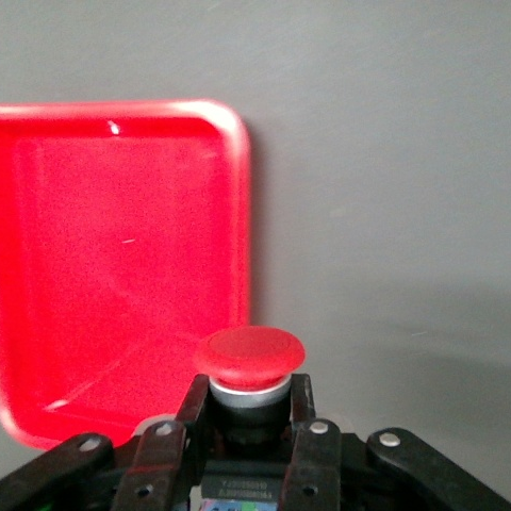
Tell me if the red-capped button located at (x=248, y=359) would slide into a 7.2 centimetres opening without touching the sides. yes
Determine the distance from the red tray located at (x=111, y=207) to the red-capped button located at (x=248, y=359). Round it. Straight line: 29 centimetres.
